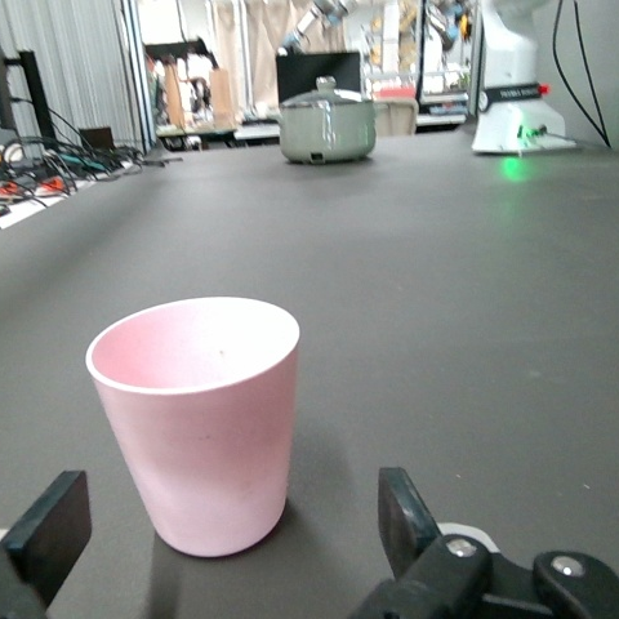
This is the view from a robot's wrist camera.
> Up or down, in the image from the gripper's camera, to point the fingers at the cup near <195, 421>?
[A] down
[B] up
B
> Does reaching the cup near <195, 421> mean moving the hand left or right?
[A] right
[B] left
B
